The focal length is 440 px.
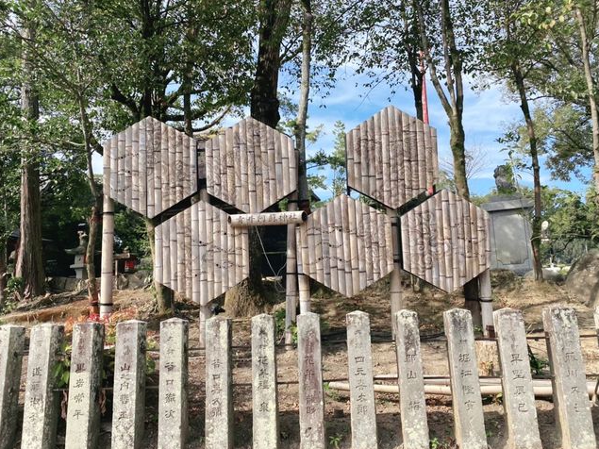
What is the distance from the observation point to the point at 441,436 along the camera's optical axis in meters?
3.39

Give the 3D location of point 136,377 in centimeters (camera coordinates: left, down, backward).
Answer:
(123, 116, -331)

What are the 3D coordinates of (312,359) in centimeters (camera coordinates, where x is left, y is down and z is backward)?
(-10, 102, -330)

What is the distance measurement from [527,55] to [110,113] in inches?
315

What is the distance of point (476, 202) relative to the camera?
19.6 meters

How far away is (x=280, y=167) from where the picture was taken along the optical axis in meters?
5.01

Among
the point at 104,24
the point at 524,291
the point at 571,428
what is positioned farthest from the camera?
the point at 524,291

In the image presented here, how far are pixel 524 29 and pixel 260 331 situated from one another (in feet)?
25.9

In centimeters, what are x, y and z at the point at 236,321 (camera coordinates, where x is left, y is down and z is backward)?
(95, 145, -657)

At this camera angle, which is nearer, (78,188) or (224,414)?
(224,414)

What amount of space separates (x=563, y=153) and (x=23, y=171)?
772 inches

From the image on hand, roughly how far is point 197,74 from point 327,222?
445 centimetres

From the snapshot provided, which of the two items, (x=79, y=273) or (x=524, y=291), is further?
(x=79, y=273)

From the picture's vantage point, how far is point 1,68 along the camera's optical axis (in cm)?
746

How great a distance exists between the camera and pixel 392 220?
4.94 metres

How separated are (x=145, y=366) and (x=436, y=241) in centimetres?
320

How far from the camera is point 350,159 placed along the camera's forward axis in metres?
5.01

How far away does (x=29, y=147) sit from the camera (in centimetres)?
730

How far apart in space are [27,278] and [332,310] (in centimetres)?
939

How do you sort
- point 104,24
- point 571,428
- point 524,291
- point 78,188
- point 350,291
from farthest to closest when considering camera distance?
point 78,188 > point 524,291 > point 104,24 > point 350,291 > point 571,428

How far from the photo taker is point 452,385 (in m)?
3.24

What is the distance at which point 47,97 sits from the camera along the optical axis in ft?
27.9

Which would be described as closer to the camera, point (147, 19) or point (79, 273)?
point (147, 19)
